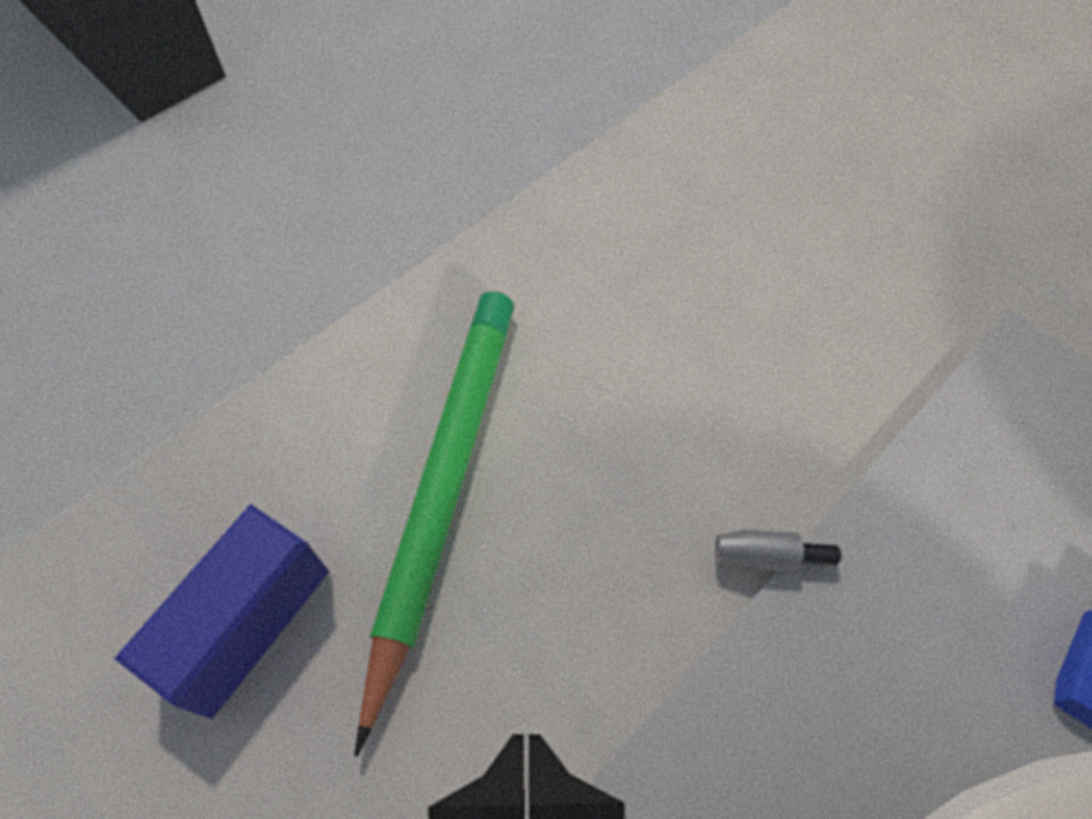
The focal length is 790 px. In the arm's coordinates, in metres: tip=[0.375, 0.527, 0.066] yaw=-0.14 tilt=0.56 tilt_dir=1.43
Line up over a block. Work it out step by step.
Block: pixel (224, 615)
Going straight down, the gripper lands at: (527, 785)
Offset right in the picture ≈ -0.068 m
Offset up in the picture ≈ 0.035 m
Picture right, in the arm's axes = (cos(yaw), sin(yaw)) = (cos(-0.14), sin(-0.14)) = (0.990, -0.140)
Picture up, in the arm's axes = (-sin(yaw), cos(yaw)) = (0.140, 0.990)
Move = offset right × picture right + offset up × picture up = -0.068 × (0.990, -0.140) + 0.035 × (0.140, 0.990) = (-0.062, 0.044) m
Target = tip + move = (0.375, 0.527) + (-0.062, 0.044) = (0.313, 0.571) m
Length of the move = √((-0.062)² + 0.044²) = 0.076 m
Lined up before moving (within 0.02 m)? 0.076 ≥ 0.02, so no
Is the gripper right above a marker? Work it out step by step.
Marker: pixel (434, 507)
Going straight down, the gripper lands at: (527, 785)
Offset right in the picture ≈ -0.023 m
Offset up in the picture ≈ 0.065 m
Picture right, in the arm's axes = (cos(yaw), sin(yaw)) = (cos(-0.14), sin(-0.14)) = (0.990, -0.140)
Picture up, in the arm's axes = (-sin(yaw), cos(yaw)) = (0.140, 0.990)
Move = offset right × picture right + offset up × picture up = -0.023 × (0.990, -0.140) + 0.065 × (0.140, 0.990) = (-0.014, 0.068) m
Target = tip + move = (0.375, 0.527) + (-0.014, 0.068) = (0.361, 0.595) m
Length of the move = √((-0.014)² + 0.068²) = 0.069 m
Lined up (within 0.02 m)? 0.069 ≥ 0.02, so no
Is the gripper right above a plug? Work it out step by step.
Plug: pixel (772, 551)
Going straight down, the gripper lands at: (527, 785)
Offset right in the picture ≈ 0.063 m
Offset up in the picture ≈ 0.051 m
Picture right, in the arm's axes = (cos(yaw), sin(yaw)) = (cos(-0.14), sin(-0.14)) = (0.990, -0.140)
Picture up, in the arm's axes = (-sin(yaw), cos(yaw)) = (0.140, 0.990)
Move = offset right × picture right + offset up × picture up = 0.063 × (0.990, -0.140) + 0.051 × (0.140, 0.990) = (0.070, 0.042) m
Target = tip + move = (0.375, 0.527) + (0.070, 0.042) = (0.445, 0.569) m
Length of the move = √(0.070² + 0.042²) = 0.082 m
Lined up (within 0.02 m)? 0.082 ≥ 0.02, so no
